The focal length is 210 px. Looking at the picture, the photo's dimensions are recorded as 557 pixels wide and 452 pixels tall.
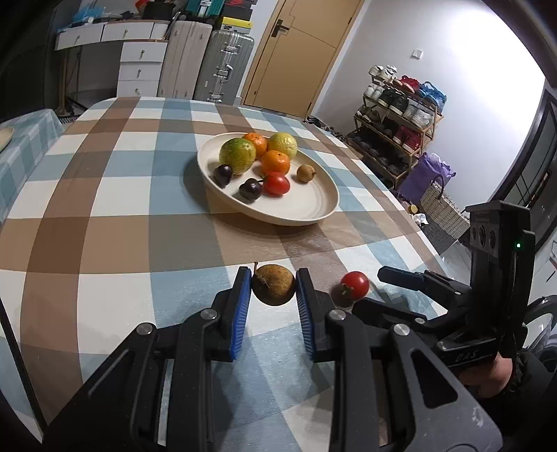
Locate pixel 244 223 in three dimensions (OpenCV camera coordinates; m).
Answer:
(-0.030, 0.006, 0.224)

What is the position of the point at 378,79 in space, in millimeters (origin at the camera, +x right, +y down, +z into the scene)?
(894, -1184, 1380)

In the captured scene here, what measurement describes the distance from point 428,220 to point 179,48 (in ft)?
6.398

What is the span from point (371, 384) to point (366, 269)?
0.710 feet

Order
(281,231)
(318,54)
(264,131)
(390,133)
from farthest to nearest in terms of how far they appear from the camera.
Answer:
(318,54), (390,133), (264,131), (281,231)

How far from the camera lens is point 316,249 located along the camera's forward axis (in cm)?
23.5

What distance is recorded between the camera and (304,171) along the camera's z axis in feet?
1.019

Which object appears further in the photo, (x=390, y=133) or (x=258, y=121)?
(x=390, y=133)

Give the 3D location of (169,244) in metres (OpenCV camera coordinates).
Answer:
(-0.092, 0.023, 0.173)

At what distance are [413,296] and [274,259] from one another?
204 mm

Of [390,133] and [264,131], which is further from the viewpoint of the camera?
[390,133]

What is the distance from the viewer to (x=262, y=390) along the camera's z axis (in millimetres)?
113

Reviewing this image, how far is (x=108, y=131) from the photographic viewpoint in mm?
254

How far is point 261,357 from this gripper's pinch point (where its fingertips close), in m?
0.068

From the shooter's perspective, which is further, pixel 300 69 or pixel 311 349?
pixel 300 69

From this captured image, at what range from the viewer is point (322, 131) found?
0.626 meters

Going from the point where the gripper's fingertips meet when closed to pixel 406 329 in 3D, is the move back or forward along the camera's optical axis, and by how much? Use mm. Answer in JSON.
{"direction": "back", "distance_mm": 68}

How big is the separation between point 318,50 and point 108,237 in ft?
8.681

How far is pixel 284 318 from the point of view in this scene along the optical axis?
0.163 meters

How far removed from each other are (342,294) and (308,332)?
0.121 metres

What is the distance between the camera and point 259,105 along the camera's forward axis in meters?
2.196

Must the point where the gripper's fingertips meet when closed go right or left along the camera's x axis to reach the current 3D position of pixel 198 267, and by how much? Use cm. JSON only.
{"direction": "left", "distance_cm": 6.2}

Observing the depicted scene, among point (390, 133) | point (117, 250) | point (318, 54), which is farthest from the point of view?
point (318, 54)

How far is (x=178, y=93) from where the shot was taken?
1.339 m

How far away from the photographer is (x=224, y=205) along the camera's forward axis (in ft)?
0.767

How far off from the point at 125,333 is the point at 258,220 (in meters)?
0.175

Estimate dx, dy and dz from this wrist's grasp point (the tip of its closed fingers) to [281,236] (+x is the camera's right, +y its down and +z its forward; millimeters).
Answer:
(9, -15, 101)
